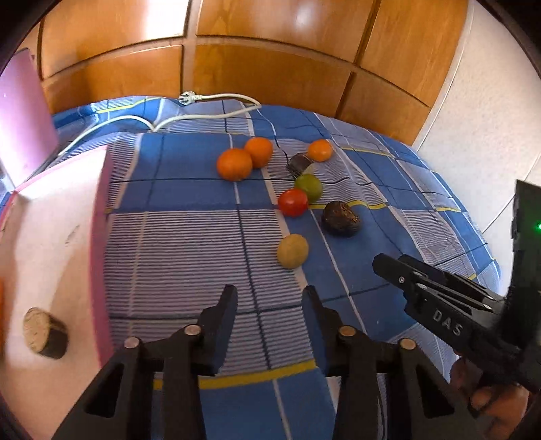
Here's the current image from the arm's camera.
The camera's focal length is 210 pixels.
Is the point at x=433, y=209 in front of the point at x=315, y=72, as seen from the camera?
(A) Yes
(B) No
(A)

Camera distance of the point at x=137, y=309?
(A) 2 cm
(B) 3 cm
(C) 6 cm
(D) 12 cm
(D)

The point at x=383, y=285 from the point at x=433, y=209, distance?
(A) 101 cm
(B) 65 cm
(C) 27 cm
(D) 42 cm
(C)

